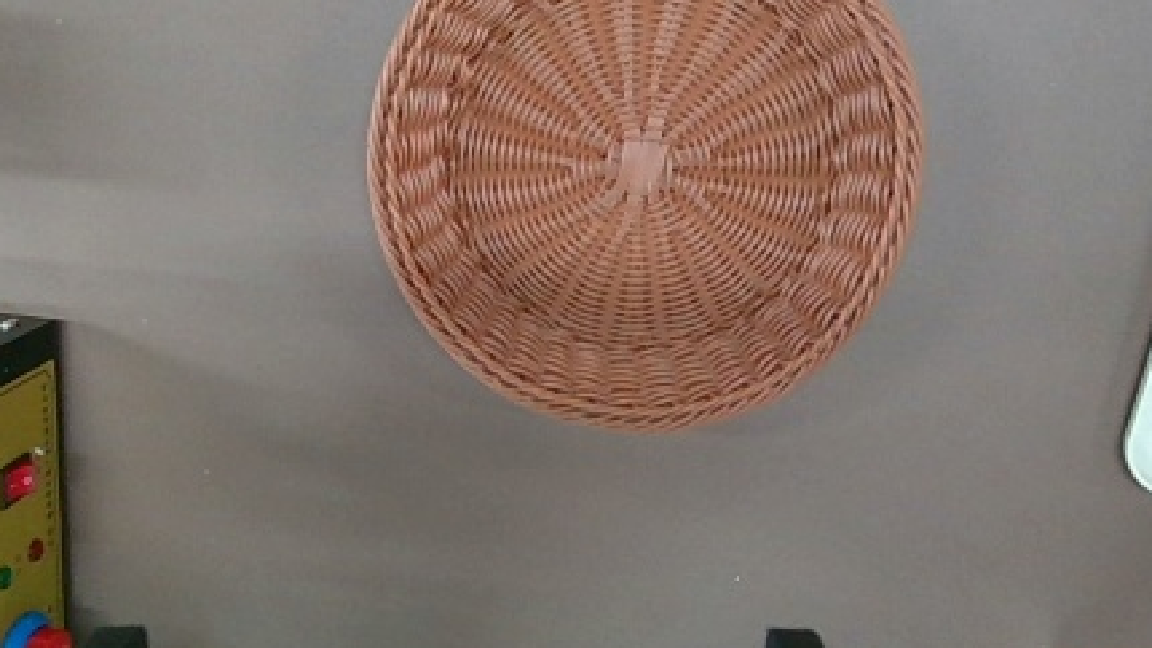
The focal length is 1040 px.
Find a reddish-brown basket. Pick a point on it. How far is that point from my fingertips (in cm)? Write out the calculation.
Where the fingertips would meet: at (465, 644), depth: about 16.3 cm
Reddish-brown basket: at (646, 129), depth: about 58.6 cm
Forward = object depth - fingertip depth = 58.6 - 16.3 = 42.3 cm
Right of the fingertips: about 7.1 cm
Down from the fingertips: about -15.5 cm
Total distance = sqrt(forward^2 + right^2 + down^2) = sqrt(42.3^2 + 7.1^2 + (-15.5)^2) = 45.6 cm
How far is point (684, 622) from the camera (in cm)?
67.3
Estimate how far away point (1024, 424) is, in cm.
62.5
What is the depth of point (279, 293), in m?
0.64
